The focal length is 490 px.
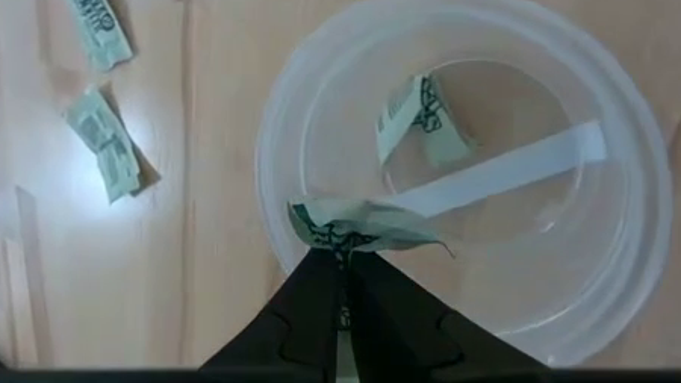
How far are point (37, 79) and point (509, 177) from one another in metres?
0.28

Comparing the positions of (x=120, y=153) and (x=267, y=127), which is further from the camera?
(x=120, y=153)

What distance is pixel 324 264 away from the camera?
0.310 ft

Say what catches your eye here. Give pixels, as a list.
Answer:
- round clear bin (597, 261)

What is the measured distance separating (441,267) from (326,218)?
0.360 ft

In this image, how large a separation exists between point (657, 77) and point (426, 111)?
0.229ft

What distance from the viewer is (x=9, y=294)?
0.39 metres

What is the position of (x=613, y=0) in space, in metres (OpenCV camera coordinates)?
(0.081, -0.057, 0.152)

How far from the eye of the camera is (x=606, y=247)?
0.17m

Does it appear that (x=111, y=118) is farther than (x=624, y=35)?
Yes

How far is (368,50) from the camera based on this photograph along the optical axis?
0.618 feet

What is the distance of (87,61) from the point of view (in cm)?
26.0

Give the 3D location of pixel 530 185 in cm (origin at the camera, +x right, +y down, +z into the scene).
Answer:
(6.6, -0.2, 17.7)

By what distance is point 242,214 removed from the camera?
9.56 inches

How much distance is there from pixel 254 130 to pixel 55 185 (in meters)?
0.17

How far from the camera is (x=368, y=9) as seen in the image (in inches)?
7.24

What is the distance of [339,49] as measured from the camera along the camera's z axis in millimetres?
193

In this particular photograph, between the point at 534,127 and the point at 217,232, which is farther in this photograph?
the point at 217,232
